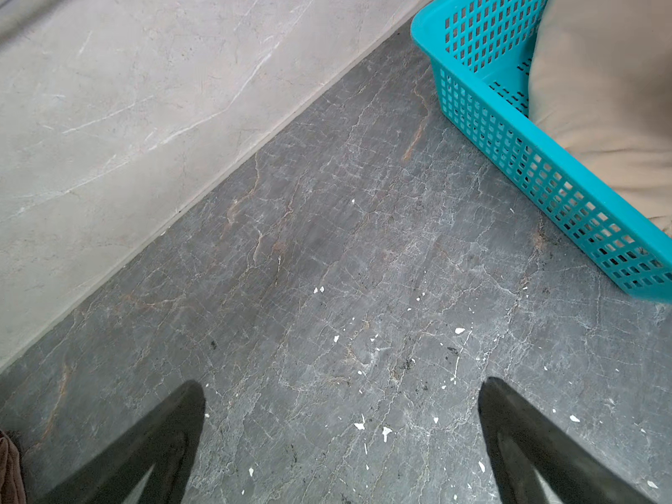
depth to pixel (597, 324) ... 252 mm
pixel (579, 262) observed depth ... 269 mm
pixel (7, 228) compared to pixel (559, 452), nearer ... pixel (559, 452)
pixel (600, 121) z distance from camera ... 292 mm
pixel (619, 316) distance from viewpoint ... 249 mm
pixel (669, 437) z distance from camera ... 219 mm
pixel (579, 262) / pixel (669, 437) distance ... 137 mm
